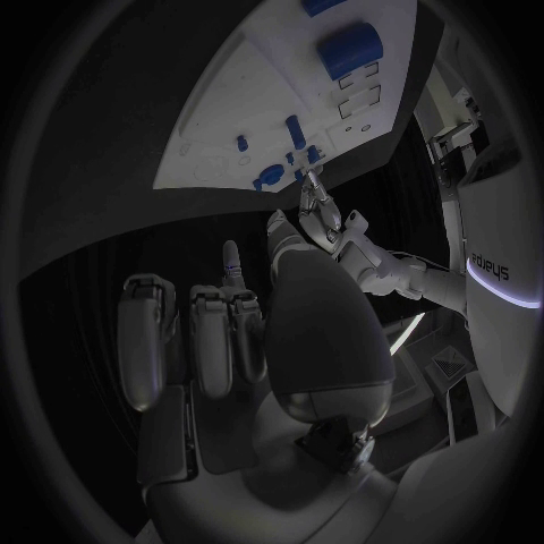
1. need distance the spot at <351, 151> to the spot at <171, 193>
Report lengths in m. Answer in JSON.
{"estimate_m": 0.467}
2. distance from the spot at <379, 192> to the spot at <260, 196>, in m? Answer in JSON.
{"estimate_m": 1.277}
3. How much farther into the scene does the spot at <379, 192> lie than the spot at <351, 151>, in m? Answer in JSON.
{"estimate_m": 0.759}
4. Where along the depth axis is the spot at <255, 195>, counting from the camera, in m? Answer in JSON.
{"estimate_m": 0.455}
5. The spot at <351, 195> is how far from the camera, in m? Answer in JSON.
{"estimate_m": 1.168}
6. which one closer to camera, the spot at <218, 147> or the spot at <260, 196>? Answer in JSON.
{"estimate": "spot at <218, 147>"}
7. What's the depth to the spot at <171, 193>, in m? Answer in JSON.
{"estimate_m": 0.241}
